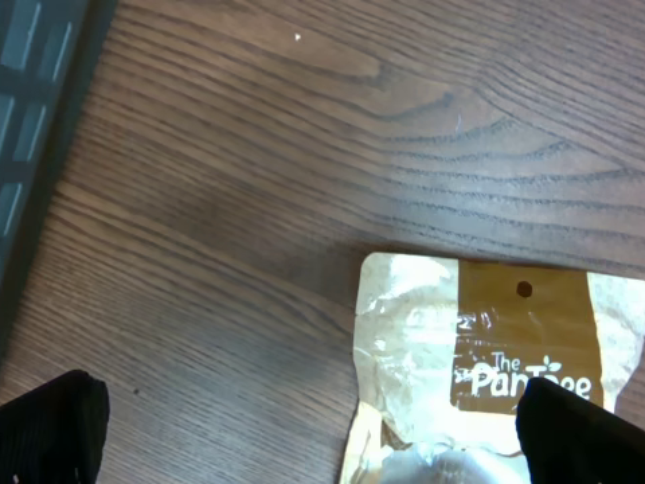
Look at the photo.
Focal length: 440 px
Prompt: What depth does the camera see the snack bag at <552, 356> at in centimeters? Round it.
Response: About 20 cm.

Prompt: How far off is point <222, 230> from whoever took this picture in centimeters? Round it.
Response: About 24 cm.

Prompt: How far away from the viewer does point <356, 437> sit in centimeters? Round it.
Response: About 24 cm.

